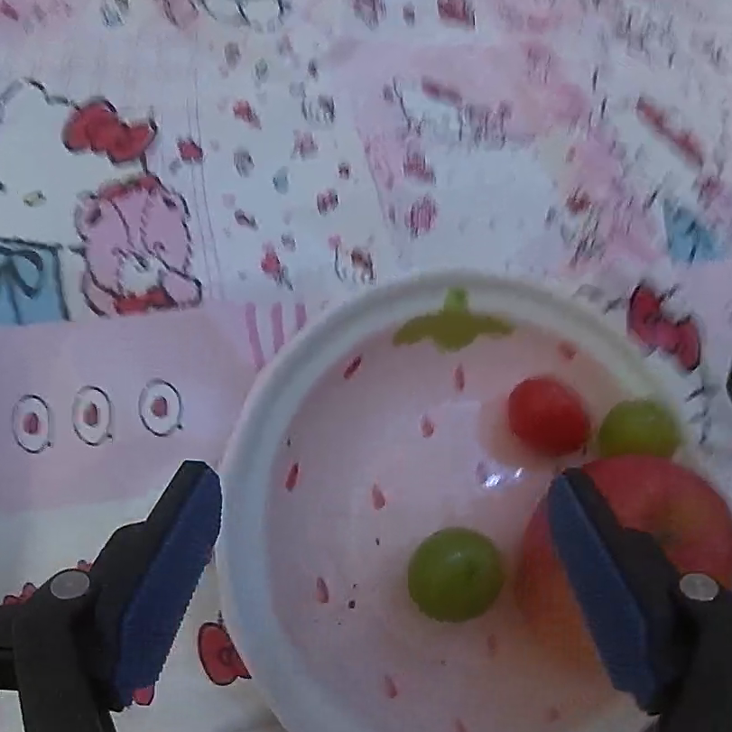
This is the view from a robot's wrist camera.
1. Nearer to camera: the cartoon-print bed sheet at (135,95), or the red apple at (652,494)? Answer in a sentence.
The red apple is closest.
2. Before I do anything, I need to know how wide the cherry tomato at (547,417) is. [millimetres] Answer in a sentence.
I'd say 30 millimeters.
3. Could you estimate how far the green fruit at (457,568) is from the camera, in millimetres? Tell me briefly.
About 165 millimeters.
